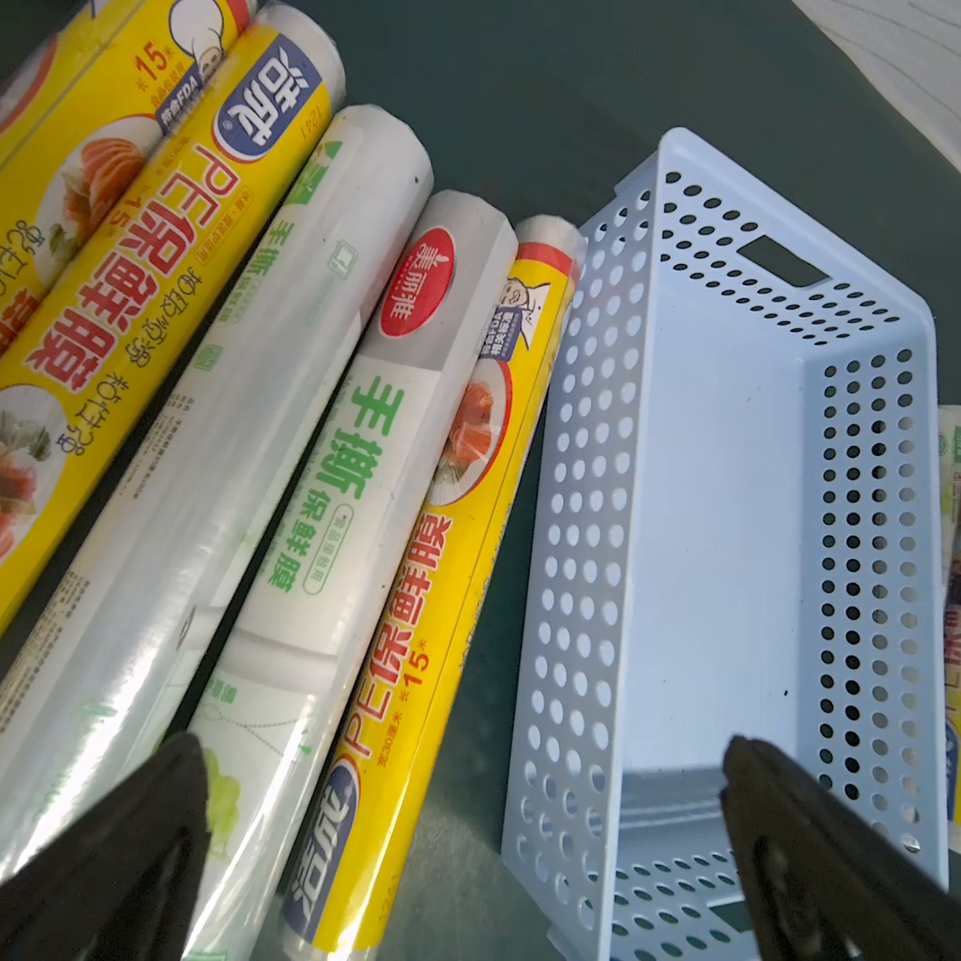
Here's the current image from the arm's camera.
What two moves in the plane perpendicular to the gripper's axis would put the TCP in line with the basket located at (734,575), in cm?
Right 17.5 cm; down 13.6 cm.
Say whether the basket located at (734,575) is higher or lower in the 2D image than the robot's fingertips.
Higher.
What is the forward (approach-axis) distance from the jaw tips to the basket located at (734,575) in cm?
22.7 cm.
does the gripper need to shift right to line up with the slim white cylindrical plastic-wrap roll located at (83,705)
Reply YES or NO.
NO.
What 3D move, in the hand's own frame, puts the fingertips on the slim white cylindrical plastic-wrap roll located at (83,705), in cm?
Left 11.1 cm; down 4.0 cm; forward 4.7 cm.
